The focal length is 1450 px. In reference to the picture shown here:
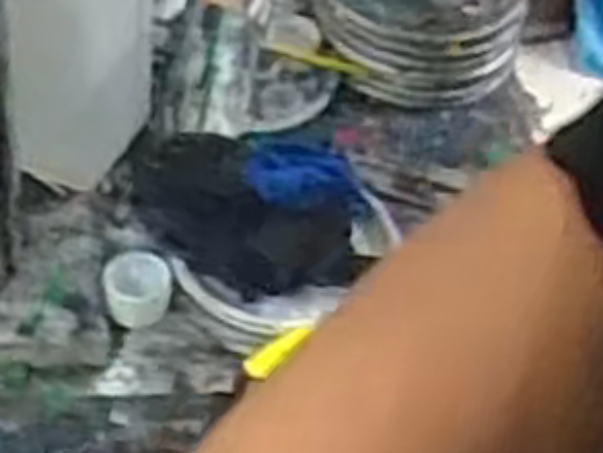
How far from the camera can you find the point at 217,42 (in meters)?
0.654

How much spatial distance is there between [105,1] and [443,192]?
0.624ft

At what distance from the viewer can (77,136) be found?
653 millimetres

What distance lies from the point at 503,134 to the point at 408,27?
0.070m

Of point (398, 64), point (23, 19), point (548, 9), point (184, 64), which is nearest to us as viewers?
point (23, 19)

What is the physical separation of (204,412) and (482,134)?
0.713ft

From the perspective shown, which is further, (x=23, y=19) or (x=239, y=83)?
(x=239, y=83)

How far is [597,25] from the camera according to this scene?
6.967 feet

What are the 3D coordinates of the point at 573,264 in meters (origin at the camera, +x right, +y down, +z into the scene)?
(0.074, 0.010, 0.394)

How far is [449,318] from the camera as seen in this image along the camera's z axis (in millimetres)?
396

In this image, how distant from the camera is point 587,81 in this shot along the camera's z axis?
207.3 cm

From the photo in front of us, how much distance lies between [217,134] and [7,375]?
0.466ft

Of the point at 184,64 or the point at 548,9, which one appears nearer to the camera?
the point at 184,64

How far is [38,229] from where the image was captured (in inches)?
24.25

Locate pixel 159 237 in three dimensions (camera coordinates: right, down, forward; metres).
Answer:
(-0.059, 0.005, 0.607)

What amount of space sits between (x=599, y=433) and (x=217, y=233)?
0.226 meters

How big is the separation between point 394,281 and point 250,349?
198 millimetres

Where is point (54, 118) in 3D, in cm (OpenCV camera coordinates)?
(-10.9, -4.8, 63.9)

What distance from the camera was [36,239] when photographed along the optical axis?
0.613 meters

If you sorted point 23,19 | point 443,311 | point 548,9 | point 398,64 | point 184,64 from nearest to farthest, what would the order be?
point 443,311
point 23,19
point 184,64
point 398,64
point 548,9

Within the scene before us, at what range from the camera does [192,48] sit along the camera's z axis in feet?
2.126

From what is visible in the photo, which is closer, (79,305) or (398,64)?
(79,305)

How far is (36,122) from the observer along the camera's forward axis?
639 mm
